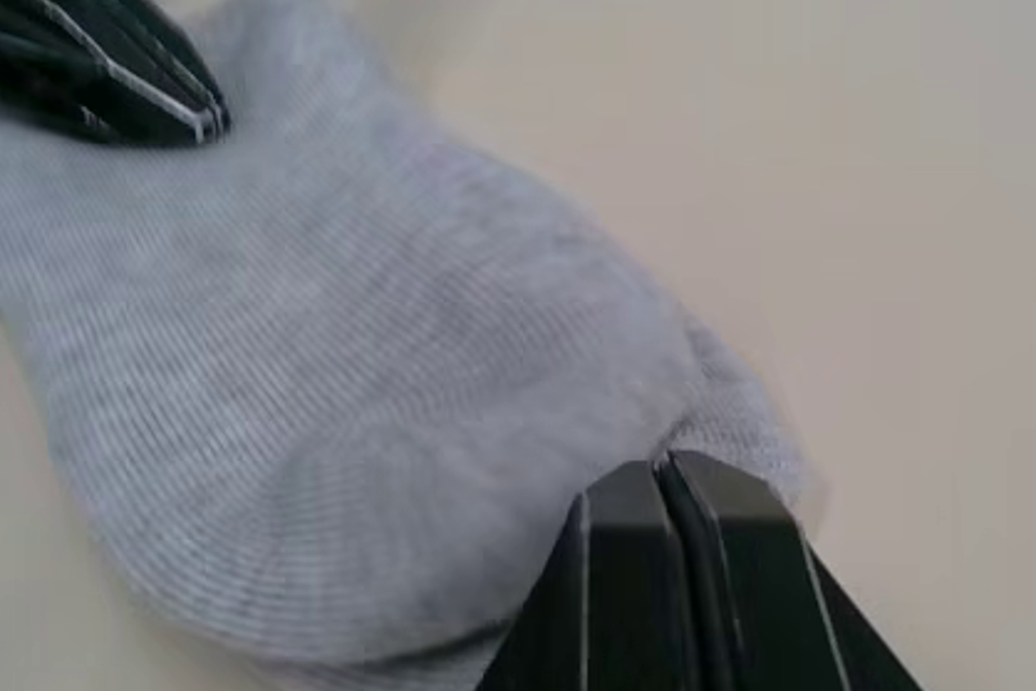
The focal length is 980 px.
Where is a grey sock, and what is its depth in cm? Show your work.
Location: (335, 357)
Edges: (79, 501), (527, 177)
Apparent size = √((527 − 79)² + (501 − 177)²) = 553 px
Physical size ≈ 7.4 cm
Distance = focal length × physical size ÷ apparent size = 980 × 7.4 ÷ 553 = 13.1 cm
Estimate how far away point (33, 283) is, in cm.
14.7
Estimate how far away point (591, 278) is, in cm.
12.2
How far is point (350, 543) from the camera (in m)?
0.103
